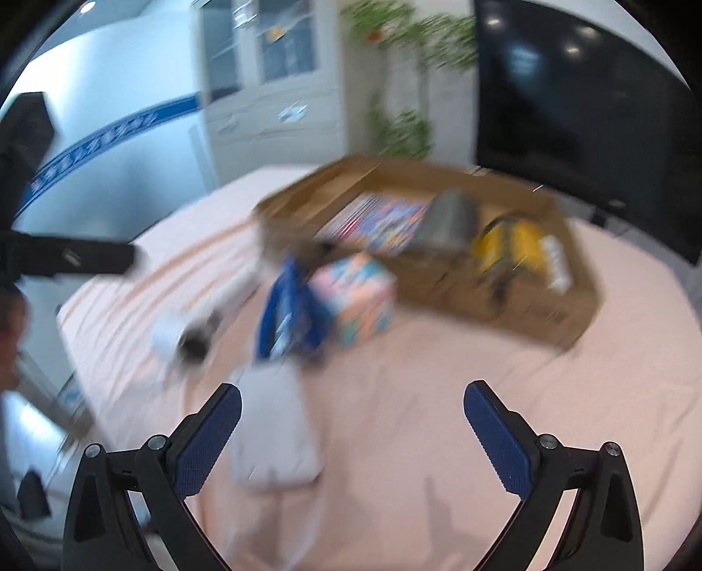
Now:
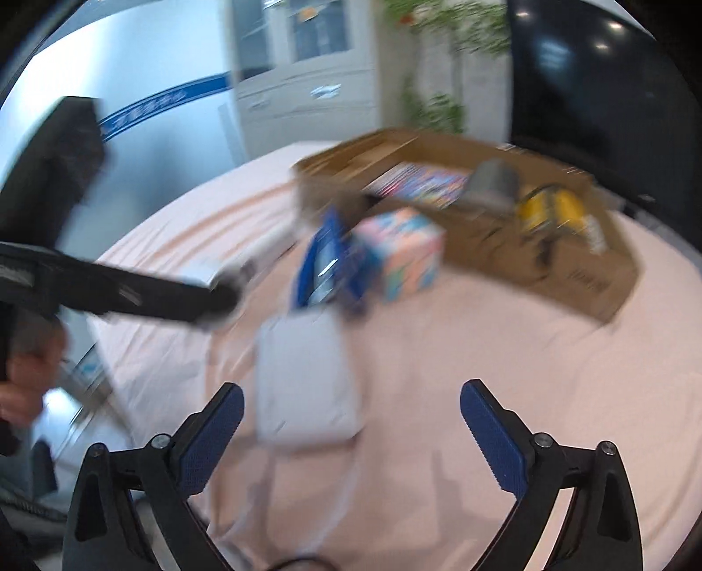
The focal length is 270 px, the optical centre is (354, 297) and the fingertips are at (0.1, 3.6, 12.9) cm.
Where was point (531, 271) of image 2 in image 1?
[486, 309]
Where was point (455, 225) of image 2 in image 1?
[406, 272]
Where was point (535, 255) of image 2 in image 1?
[489, 295]
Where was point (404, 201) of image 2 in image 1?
[359, 246]
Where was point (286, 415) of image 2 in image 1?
[255, 461]
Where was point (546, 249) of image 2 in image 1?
[500, 288]
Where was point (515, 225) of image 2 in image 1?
[467, 268]
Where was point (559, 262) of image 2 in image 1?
[514, 299]
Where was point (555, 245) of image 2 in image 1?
[509, 286]
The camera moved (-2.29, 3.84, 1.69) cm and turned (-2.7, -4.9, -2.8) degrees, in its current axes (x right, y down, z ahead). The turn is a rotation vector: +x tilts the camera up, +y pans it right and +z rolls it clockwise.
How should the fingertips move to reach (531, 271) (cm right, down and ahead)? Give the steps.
Match in image 1: (486, 309)
Lens distortion: too large to triangulate
Depth by eye ~ 26.0 cm
Right of the camera ~ 20.2 cm
Down from the camera ~ -3.0 cm
From the fingertips = (right, down, depth) - fingertips = (20.2, -3.0, 26.0) - (0.1, 3.6, 12.9) = (20.1, -6.6, 13.1) cm
If I closed now, would that point be between the fingertips? no
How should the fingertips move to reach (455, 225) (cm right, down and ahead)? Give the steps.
Match in image 1: (406, 272)
Lens distortion: too large to triangulate
Depth by eye ~ 28.5 cm
Right of the camera ~ 11.6 cm
Down from the camera ~ -8.2 cm
From the fingertips = (right, down, depth) - fingertips = (11.6, -8.2, 28.5) - (0.1, 3.6, 12.9) = (11.5, -11.8, 15.6) cm
If I closed now, would that point be between the fingertips? no
